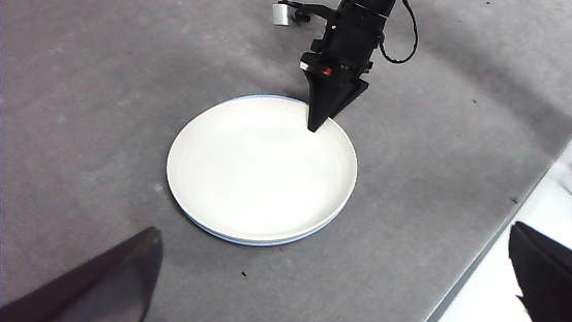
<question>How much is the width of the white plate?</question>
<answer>20.7 cm</answer>
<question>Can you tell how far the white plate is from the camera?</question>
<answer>52.2 cm</answer>
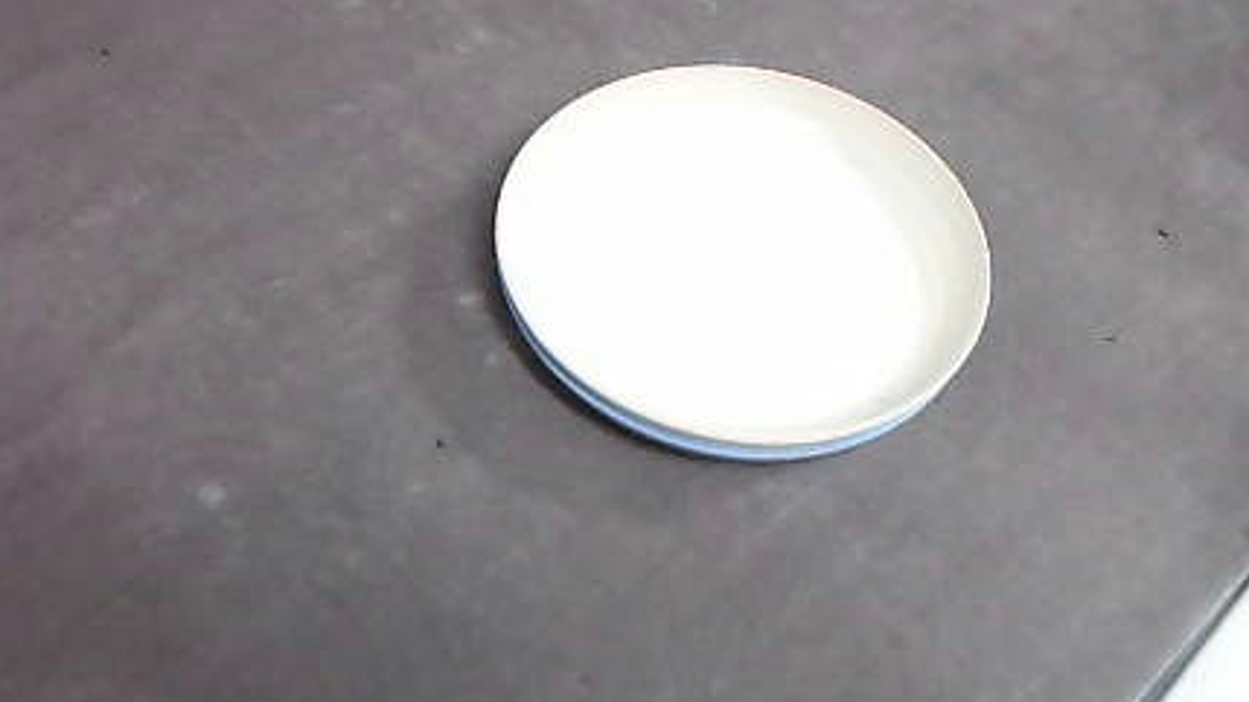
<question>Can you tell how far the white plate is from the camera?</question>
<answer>56.3 cm</answer>
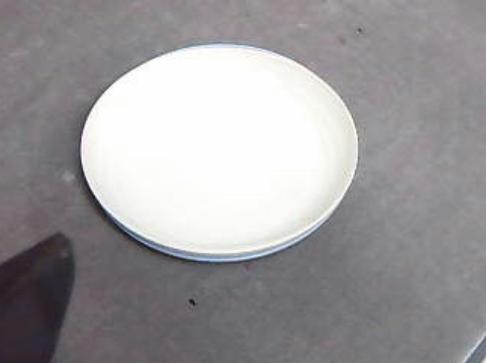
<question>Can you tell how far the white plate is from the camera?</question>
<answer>53.4 cm</answer>
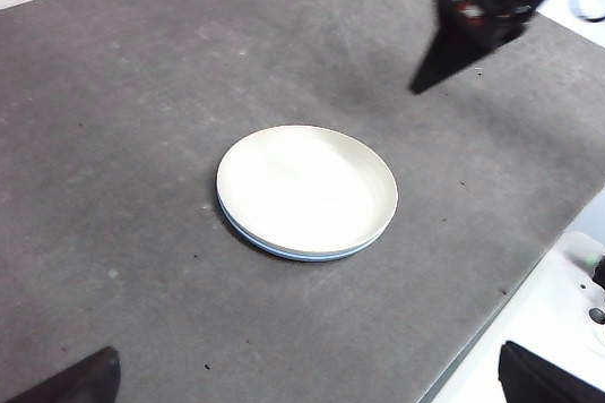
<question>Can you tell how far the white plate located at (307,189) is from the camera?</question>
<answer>60.0 cm</answer>
